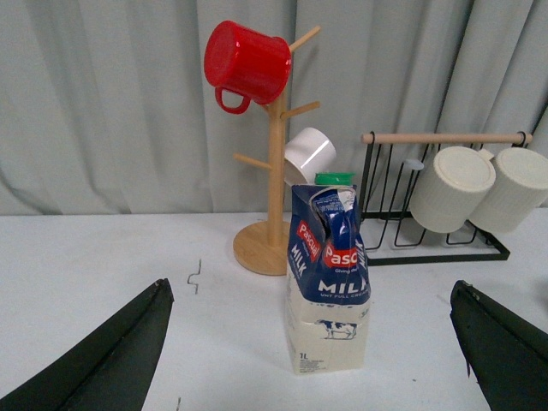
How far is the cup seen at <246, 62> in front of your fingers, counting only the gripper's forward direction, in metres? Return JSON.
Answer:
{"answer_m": 0.284}
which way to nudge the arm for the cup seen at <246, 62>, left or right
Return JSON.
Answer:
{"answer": "left"}
